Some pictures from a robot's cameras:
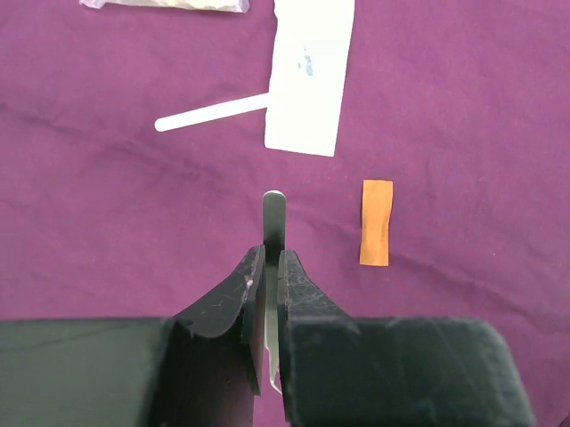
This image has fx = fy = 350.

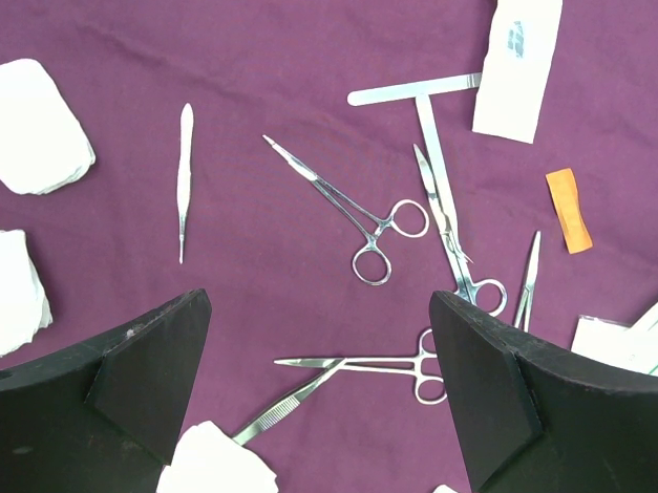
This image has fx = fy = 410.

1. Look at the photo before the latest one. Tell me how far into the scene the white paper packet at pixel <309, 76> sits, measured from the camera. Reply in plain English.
238 mm from the camera.
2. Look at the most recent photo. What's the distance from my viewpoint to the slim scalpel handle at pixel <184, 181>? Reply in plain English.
The depth is 265 mm.
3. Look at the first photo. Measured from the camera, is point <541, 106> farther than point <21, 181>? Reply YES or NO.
NO
